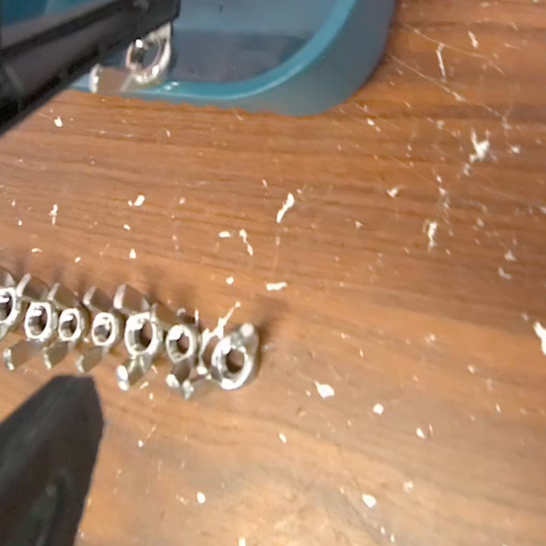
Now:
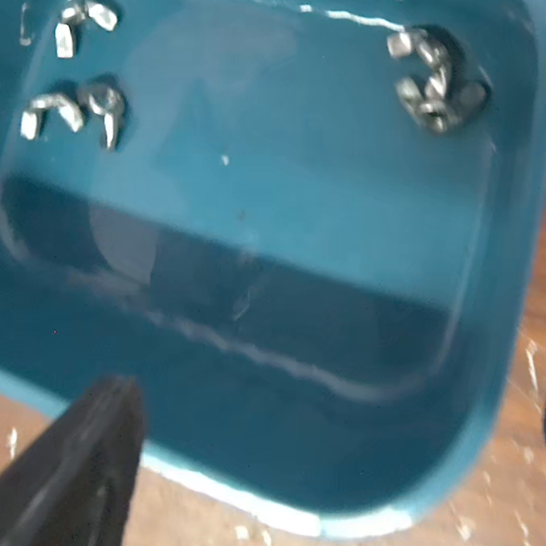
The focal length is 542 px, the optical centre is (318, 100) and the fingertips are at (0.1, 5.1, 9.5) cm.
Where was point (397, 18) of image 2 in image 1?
out of view
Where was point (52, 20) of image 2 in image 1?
out of view
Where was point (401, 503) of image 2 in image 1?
[303, 53]
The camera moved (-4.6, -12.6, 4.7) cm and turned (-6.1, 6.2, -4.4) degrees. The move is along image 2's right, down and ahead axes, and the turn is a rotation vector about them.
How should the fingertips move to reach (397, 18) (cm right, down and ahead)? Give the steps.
Match in image 1: out of view, so can't triangulate
Depth ≈ 22.4 cm
Right of the camera ≈ 3.2 cm
Down from the camera ≈ -3.2 cm
Offset = (right, down, depth) − fingertips = (3.2, -3.2, 22.4) − (0.1, 5.1, 9.5) = (3.1, -8.3, 12.9) cm
If I closed now, would that point be between the fingertips? no
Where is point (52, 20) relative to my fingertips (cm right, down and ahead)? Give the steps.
Match in image 1: out of view, so can't triangulate
Depth ≈ 26.4 cm
Right of the camera ≈ -13.1 cm
Down from the camera ≈ -3.7 cm
Offset = (right, down, depth) − fingertips = (-13.1, -3.7, 26.4) − (0.1, 5.1, 9.5) = (-13.2, -8.8, 16.9) cm
If I closed now, would that point be between the fingertips? no
